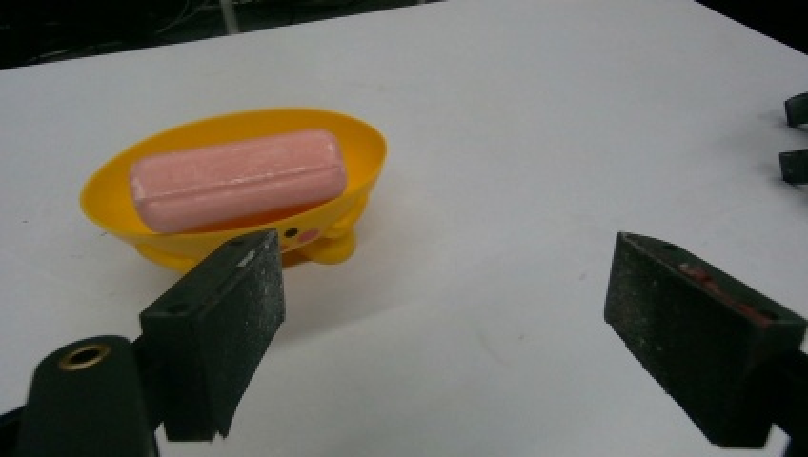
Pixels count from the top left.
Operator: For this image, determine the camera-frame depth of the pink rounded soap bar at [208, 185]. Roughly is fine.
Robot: 148 millimeters
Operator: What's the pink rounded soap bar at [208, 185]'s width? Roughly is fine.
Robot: 27 millimeters
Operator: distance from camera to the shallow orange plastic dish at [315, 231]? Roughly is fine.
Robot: 177 millimeters
